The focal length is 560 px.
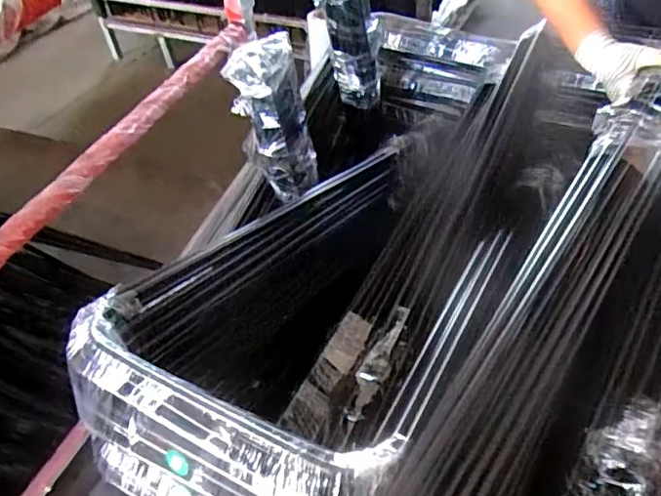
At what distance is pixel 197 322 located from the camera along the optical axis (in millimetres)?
704

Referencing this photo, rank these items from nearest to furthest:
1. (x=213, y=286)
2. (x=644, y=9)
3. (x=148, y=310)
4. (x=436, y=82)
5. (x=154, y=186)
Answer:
1. (x=148, y=310)
2. (x=213, y=286)
3. (x=644, y=9)
4. (x=436, y=82)
5. (x=154, y=186)

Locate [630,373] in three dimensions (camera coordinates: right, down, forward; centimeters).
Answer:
(35.6, 14.9, 66.5)

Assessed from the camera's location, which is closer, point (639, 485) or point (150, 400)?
point (150, 400)

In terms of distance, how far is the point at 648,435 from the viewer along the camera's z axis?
59.0 centimetres

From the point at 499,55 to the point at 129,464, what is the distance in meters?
0.920

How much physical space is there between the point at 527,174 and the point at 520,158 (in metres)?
0.163

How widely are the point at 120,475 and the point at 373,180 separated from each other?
1.945 feet

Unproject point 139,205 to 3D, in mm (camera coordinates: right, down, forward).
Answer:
(-668, -148, 1950)

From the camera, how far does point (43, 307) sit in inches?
42.46

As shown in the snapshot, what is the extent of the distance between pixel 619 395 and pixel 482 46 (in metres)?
0.695

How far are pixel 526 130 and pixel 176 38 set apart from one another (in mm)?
2044

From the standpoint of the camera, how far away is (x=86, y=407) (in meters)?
0.529

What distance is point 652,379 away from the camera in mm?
637

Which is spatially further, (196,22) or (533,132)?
(196,22)

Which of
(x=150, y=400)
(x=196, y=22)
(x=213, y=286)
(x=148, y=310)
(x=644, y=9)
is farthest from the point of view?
(x=196, y=22)

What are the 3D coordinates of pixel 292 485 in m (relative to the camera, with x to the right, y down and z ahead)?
(-0.029, 0.180, 0.424)

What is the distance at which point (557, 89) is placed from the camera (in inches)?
41.05

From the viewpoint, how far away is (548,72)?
3.397ft

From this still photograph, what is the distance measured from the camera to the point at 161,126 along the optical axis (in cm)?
186.2

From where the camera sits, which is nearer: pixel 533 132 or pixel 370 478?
pixel 370 478

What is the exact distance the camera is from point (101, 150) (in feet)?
3.222

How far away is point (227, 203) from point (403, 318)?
401 mm
